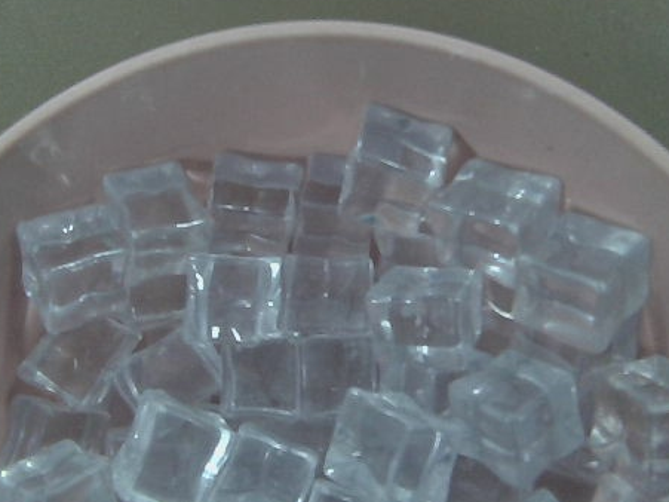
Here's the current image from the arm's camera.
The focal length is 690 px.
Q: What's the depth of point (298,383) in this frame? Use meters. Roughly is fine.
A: The depth is 0.18 m.
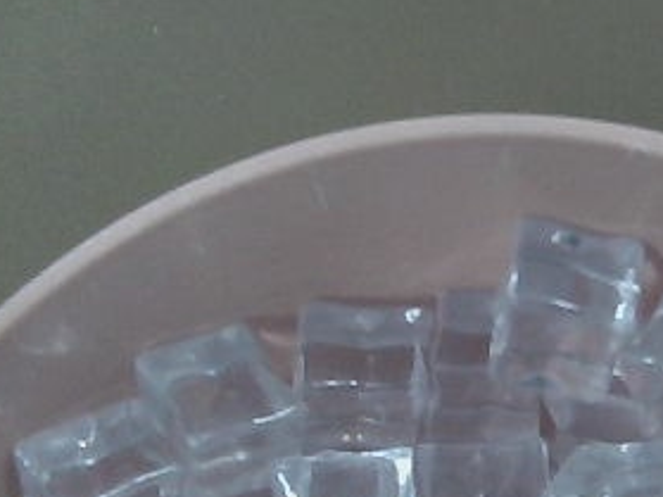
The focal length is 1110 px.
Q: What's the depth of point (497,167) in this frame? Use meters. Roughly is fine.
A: The depth is 0.17 m.
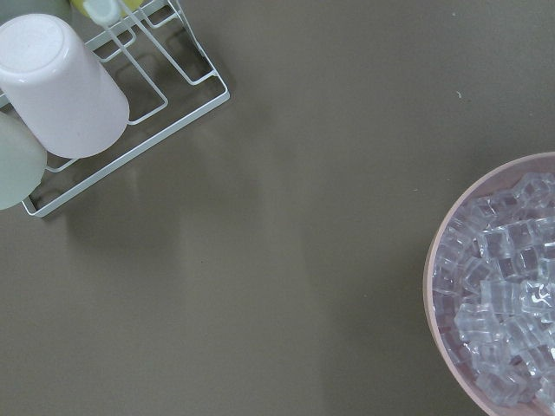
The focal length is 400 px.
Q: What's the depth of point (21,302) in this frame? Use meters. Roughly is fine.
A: The depth is 0.39 m.
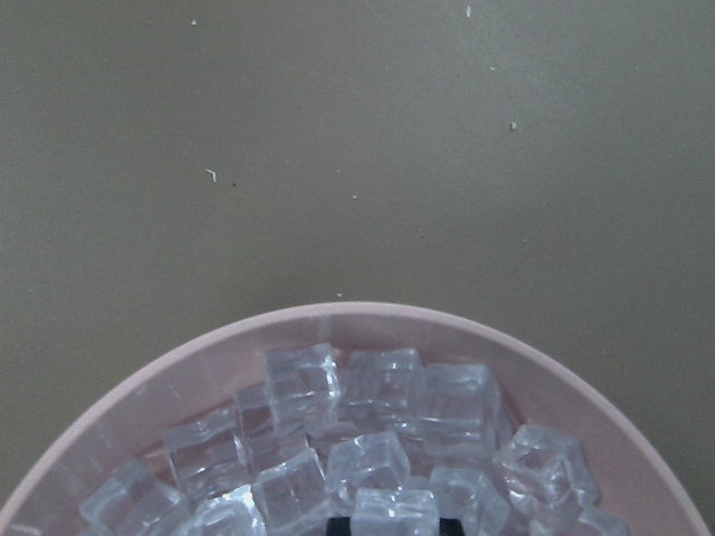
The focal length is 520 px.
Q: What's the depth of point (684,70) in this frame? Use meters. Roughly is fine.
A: The depth is 0.29 m.
